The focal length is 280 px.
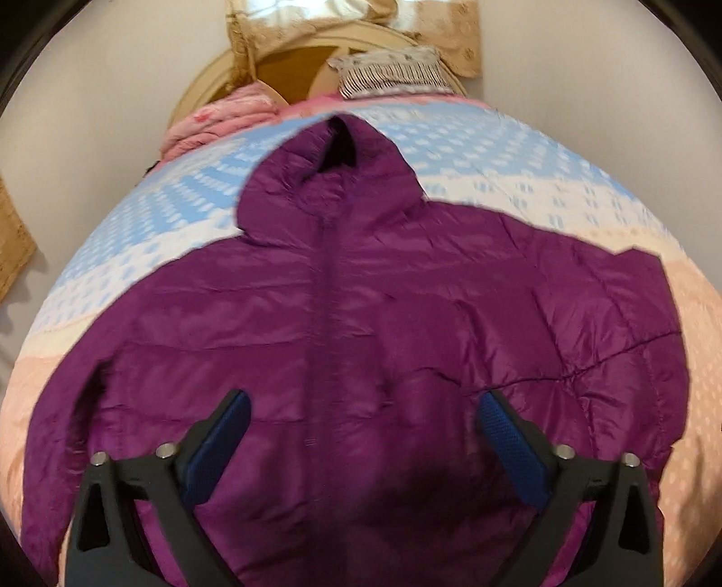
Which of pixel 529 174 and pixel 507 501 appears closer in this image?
pixel 507 501

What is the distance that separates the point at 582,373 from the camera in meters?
0.134

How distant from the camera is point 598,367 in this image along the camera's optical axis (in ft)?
0.432

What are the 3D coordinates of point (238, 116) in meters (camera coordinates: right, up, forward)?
(-0.539, 0.840, 0.890)

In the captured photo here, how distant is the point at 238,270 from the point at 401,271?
0.486 ft

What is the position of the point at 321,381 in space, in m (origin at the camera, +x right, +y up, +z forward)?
(-0.026, -0.043, 0.165)

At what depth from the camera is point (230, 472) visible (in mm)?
125

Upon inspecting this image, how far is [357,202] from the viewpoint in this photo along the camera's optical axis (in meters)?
0.284

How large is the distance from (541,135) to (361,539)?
92.2 centimetres

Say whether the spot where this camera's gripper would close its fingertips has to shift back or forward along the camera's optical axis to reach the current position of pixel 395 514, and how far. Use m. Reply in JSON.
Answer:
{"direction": "back", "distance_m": 0.023}

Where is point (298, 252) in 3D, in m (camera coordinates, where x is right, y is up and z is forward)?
(-0.060, 0.055, 0.250)

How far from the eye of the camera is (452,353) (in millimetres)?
163

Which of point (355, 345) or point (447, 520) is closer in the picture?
point (447, 520)

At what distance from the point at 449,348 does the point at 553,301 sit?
94 millimetres

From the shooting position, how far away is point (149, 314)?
7.96 inches

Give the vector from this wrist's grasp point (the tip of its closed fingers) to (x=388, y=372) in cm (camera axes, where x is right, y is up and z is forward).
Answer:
(1.5, -0.1, 3.1)

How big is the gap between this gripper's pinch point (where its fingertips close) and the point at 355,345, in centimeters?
5.0

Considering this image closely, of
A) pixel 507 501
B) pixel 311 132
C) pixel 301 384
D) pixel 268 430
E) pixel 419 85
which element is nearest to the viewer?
pixel 507 501

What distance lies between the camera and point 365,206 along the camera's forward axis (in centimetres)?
27.6

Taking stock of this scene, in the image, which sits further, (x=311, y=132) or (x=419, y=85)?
(x=419, y=85)

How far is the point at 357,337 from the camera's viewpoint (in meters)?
0.182

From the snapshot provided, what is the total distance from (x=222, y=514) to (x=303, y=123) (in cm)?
98.1

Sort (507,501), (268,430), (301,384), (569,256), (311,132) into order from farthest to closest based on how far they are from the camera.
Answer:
1. (311,132)
2. (569,256)
3. (301,384)
4. (268,430)
5. (507,501)

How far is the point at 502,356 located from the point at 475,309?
4.0 centimetres

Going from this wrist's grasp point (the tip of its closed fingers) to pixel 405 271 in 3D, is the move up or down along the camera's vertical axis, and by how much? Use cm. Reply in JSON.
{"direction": "up", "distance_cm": 6.6}

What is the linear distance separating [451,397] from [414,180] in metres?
0.279

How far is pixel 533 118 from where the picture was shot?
1217 mm
